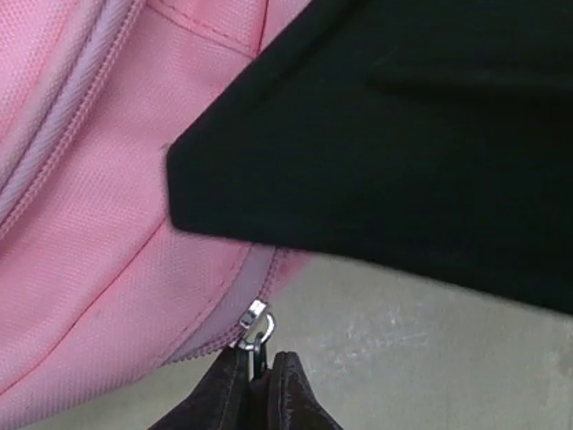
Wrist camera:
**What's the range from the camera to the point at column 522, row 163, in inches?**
2.7 inches

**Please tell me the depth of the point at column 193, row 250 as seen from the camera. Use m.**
0.134 metres

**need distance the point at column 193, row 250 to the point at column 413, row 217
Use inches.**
2.8 inches

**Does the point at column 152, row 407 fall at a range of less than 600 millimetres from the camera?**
yes

